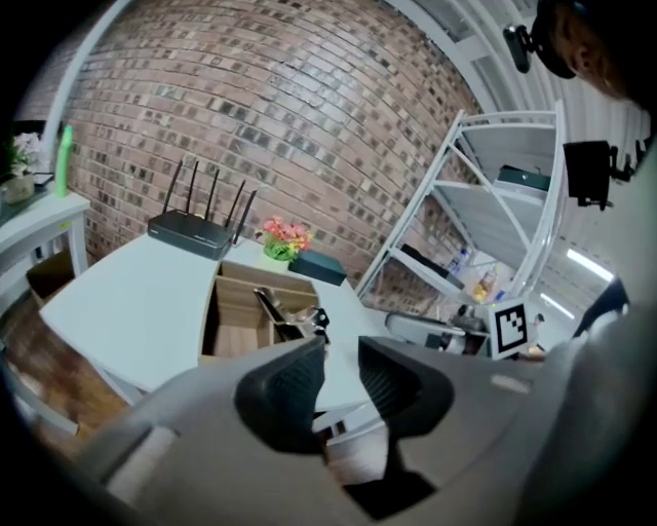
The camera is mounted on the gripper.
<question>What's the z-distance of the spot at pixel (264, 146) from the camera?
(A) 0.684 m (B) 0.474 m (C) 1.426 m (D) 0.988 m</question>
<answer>(B) 0.474 m</answer>
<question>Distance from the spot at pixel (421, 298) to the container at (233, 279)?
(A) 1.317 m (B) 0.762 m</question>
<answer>(A) 1.317 m</answer>
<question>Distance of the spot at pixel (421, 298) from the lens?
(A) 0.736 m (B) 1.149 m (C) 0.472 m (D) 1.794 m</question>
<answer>(B) 1.149 m</answer>
